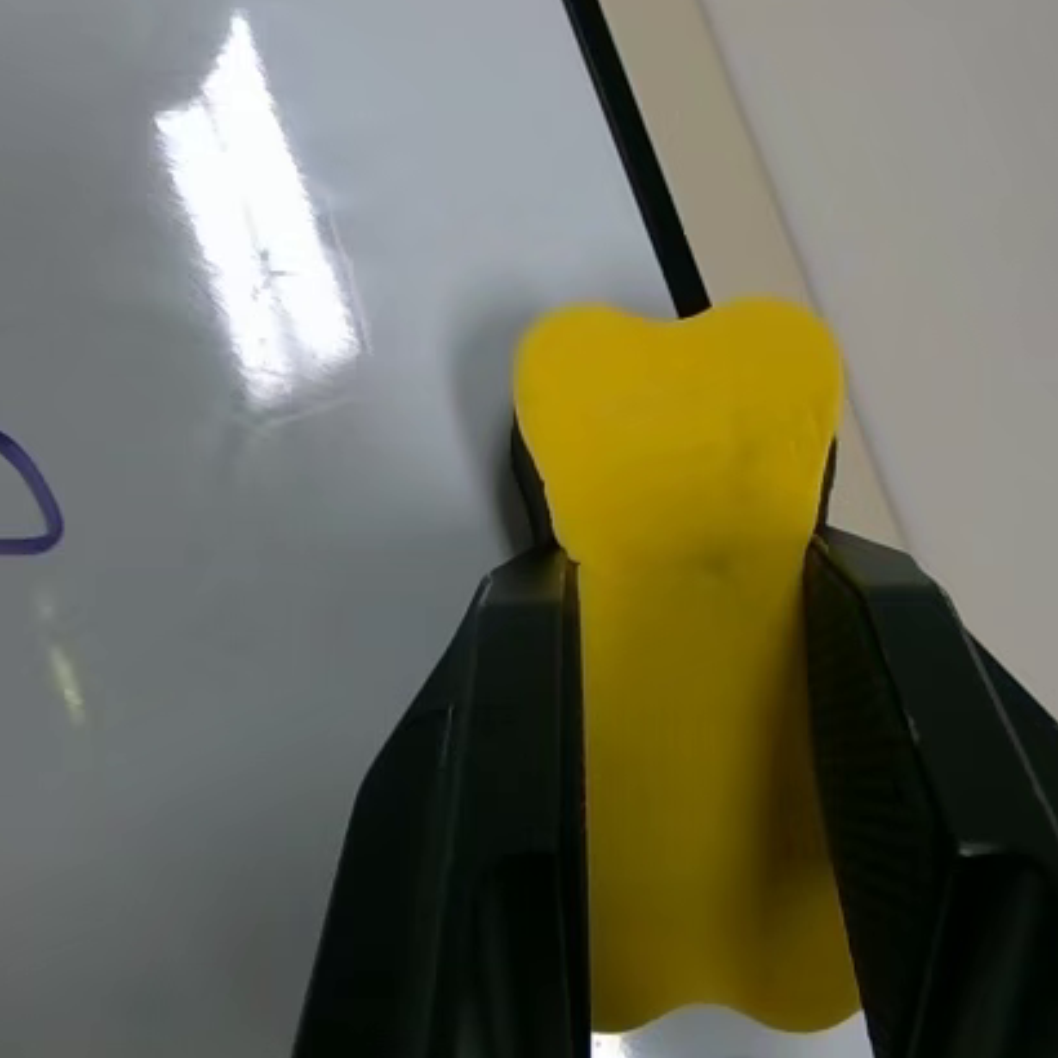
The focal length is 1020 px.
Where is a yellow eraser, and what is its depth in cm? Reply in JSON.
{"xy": [685, 512], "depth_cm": 9.4}
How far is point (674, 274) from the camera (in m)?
0.114
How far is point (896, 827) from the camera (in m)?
0.068
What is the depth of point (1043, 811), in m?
0.063
